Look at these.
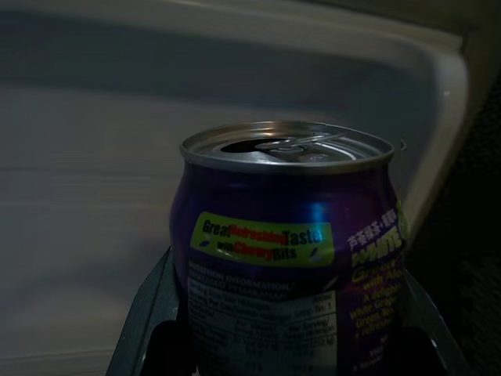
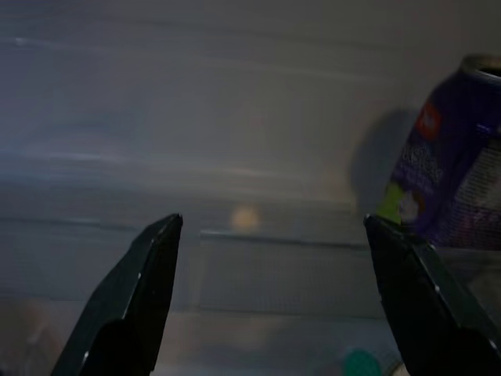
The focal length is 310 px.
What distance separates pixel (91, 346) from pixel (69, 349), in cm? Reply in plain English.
The direct distance between pixel (91, 346) and pixel (69, 349) works out to 0.5 cm.
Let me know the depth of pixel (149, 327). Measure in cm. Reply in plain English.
Relative to the camera, pixel (149, 327) sits at a depth of 7.4 cm.
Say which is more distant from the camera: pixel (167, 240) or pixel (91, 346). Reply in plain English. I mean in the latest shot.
Of the pair pixel (167, 240) and pixel (91, 346), the one farther out is pixel (167, 240).
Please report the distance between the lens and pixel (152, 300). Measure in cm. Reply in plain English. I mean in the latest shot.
The photo places pixel (152, 300) at a depth of 7.6 cm.
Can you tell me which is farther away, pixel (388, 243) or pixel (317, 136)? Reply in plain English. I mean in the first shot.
Between pixel (388, 243) and pixel (317, 136), the one lying at greater depth is pixel (317, 136).
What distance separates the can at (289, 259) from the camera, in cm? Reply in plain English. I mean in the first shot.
Seen from the camera, the can at (289, 259) lies at a depth of 5.5 cm.
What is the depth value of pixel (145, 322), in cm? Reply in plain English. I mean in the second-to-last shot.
The z-distance from the camera to pixel (145, 322) is 6.4 cm.
